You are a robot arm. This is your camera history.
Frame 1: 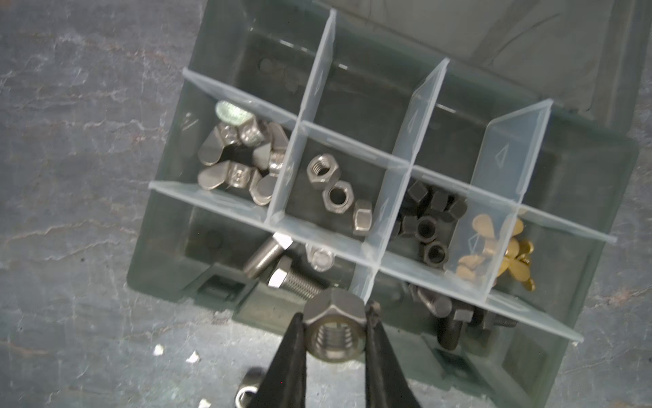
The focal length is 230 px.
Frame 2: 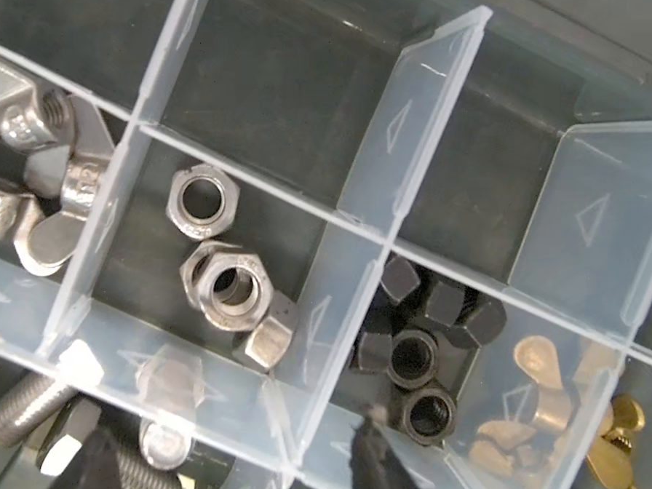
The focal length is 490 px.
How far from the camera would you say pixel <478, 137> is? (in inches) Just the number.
7.7
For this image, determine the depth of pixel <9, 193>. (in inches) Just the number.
5.7
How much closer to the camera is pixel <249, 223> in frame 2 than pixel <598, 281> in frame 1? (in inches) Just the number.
1.4
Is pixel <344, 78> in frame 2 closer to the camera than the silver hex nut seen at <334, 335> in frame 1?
no
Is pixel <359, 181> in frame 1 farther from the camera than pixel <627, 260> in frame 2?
yes
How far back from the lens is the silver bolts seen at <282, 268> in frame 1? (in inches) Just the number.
6.9
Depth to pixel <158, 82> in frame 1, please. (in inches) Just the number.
7.4
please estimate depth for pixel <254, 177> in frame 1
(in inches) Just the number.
7.1
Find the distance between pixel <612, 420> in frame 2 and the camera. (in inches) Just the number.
8.2
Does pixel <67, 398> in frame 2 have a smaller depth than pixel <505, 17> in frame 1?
yes
